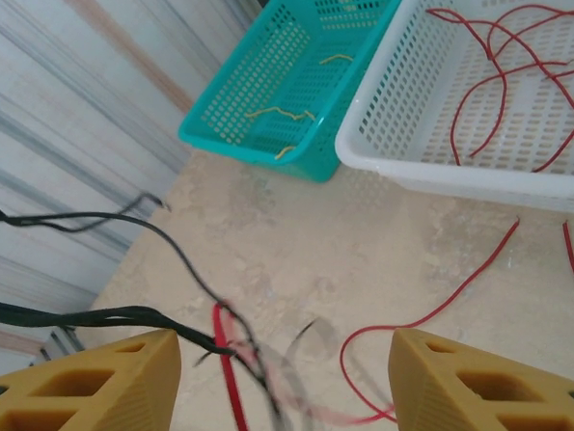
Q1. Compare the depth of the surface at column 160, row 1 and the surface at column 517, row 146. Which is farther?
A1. surface at column 160, row 1

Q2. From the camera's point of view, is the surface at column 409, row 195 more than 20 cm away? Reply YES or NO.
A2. YES

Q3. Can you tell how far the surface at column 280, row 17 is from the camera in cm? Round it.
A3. 64

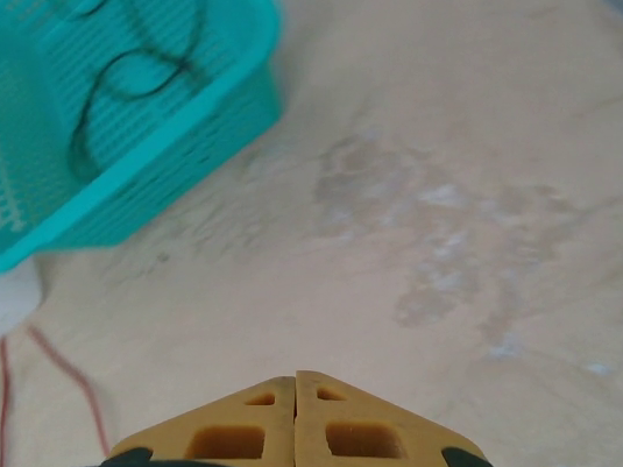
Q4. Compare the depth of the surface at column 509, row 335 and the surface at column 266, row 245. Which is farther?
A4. surface at column 266, row 245

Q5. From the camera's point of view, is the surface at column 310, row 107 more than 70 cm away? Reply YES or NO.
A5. NO

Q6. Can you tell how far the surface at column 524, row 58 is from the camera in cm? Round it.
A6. 31

